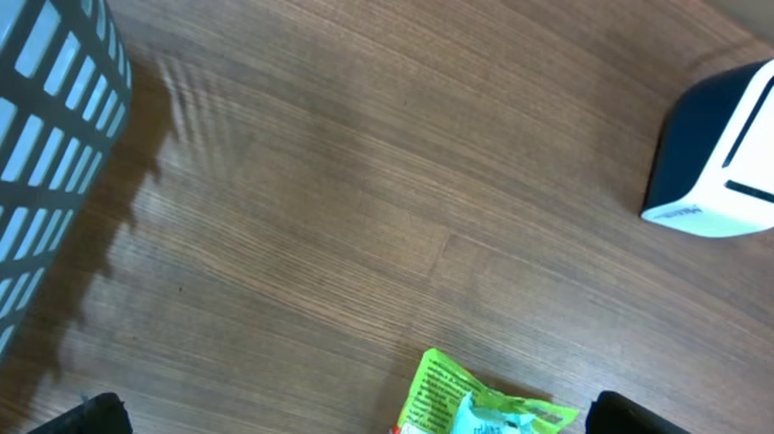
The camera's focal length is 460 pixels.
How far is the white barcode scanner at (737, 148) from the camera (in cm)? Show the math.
Actual size ≈ 13.3 cm
Opposite edges: (715, 236), (759, 62)
Apparent size = √((759 − 715)² + (236 − 62)²) = 179 px
Distance from the camera = focal length × actual size / apparent size = 460 × 13.3 / 179 = 34.2 cm
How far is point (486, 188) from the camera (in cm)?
36.4
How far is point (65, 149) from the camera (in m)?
0.231
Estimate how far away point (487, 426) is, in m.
0.313
